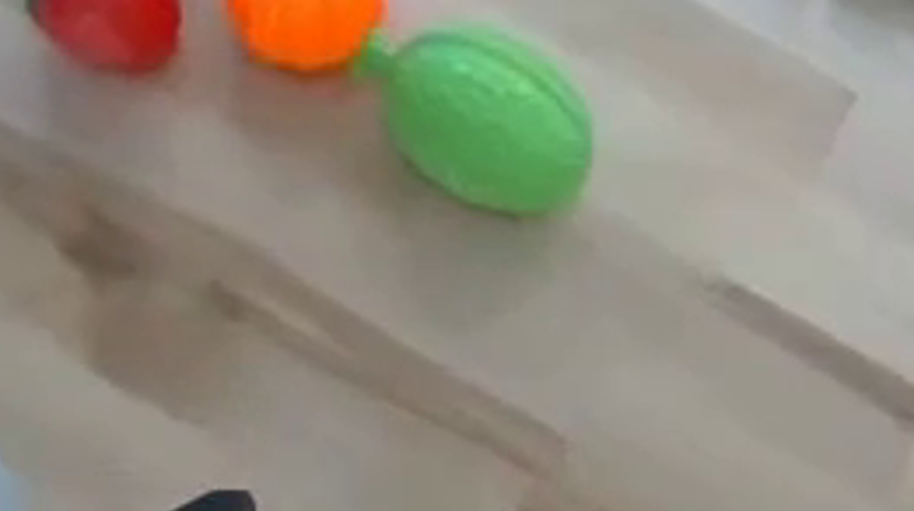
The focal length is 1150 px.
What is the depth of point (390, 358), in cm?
36.2
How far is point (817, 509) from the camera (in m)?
0.368
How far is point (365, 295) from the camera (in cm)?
36.6
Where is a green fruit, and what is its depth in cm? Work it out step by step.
Location: (492, 127)
Endpoints: (460, 27), (509, 210)
Span in pixels = sqrt((509 - 460)^2 + (210 - 27)^2) = 189 px
Real span: about 5.8 cm
Distance from the camera = focal length * real span / span in pixels = 1150 * 5.8 / 189 = 35.3 cm
